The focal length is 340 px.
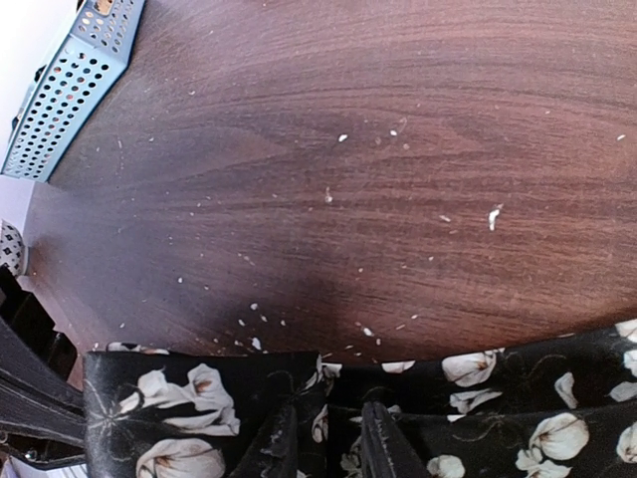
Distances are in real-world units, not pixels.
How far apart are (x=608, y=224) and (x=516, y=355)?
4.9 centimetres

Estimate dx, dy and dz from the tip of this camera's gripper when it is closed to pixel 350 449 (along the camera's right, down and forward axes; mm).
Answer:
(8, 17, 6)

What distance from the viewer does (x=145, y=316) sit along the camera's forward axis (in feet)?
0.585

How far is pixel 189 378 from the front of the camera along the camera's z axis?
7.0cm

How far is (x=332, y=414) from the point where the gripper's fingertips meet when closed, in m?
0.014

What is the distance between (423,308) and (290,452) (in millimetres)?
60

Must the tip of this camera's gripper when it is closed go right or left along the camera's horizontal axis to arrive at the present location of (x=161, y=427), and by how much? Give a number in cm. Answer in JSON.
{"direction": "left", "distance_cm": 3.7}

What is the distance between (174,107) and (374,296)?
19.1 centimetres

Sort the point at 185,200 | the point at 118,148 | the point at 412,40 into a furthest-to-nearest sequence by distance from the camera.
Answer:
the point at 118,148 > the point at 185,200 > the point at 412,40

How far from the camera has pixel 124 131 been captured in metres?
0.251

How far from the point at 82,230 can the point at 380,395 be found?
298 mm

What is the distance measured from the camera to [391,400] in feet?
0.318

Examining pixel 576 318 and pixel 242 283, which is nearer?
pixel 576 318

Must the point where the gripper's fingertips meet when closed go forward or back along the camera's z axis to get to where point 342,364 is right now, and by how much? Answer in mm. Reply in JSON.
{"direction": "forward", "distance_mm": 20}

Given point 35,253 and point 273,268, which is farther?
point 35,253

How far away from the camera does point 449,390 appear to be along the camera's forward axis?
8.8cm

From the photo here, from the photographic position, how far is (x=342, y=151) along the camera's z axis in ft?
0.430

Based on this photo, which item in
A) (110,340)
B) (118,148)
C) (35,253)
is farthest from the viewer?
(35,253)

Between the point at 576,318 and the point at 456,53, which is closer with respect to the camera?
the point at 576,318

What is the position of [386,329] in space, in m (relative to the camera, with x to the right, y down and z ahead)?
(0.021, 0.031, 0.108)

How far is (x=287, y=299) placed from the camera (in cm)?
13.0

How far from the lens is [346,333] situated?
0.115m

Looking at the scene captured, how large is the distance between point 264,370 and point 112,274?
183mm

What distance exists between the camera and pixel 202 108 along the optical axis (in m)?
0.190

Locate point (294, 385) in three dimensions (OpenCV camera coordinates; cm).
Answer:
(-0.9, 4.4, 9.2)

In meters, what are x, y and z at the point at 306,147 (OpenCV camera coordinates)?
(-0.007, -0.038, 0.141)

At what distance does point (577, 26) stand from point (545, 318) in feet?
0.366
